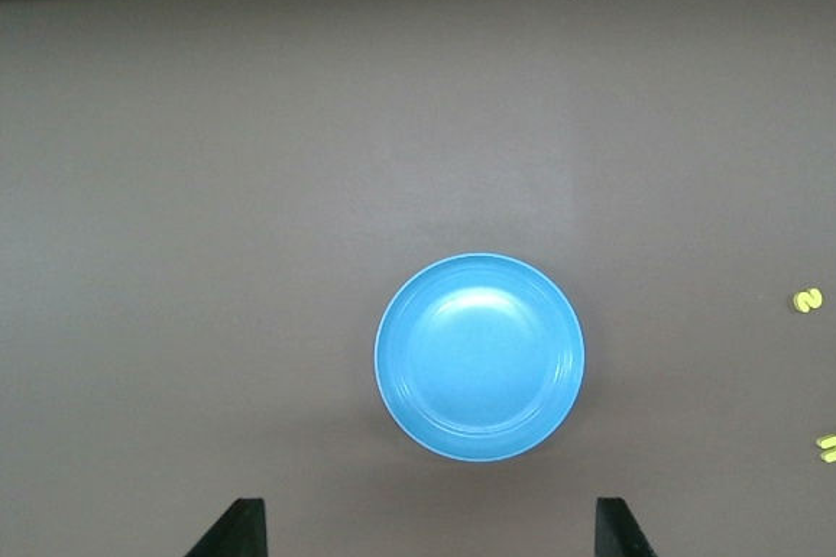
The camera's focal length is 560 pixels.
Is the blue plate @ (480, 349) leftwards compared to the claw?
no
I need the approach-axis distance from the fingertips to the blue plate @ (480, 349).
About 37.9 cm.
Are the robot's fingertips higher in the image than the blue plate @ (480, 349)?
No.
